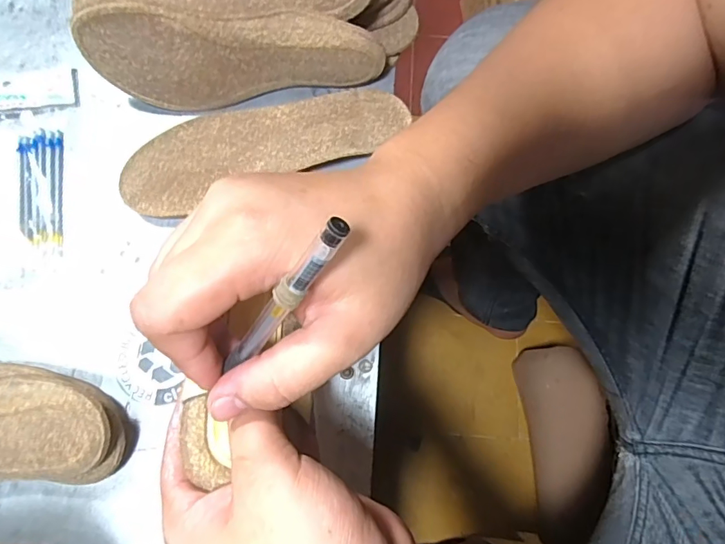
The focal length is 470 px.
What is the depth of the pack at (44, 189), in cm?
38.8
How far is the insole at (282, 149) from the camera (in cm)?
40.0
